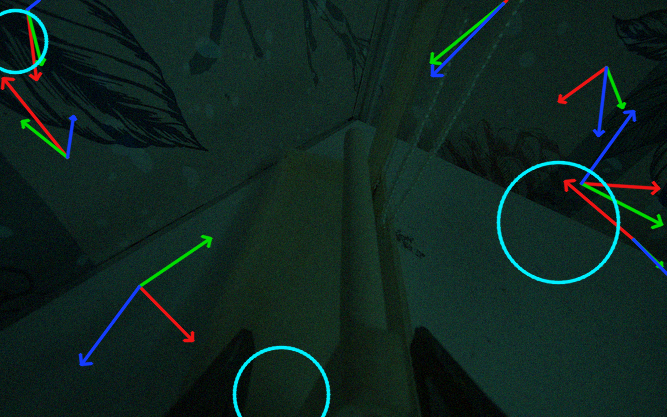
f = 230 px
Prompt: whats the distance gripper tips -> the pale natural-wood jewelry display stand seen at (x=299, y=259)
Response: 16.3 cm

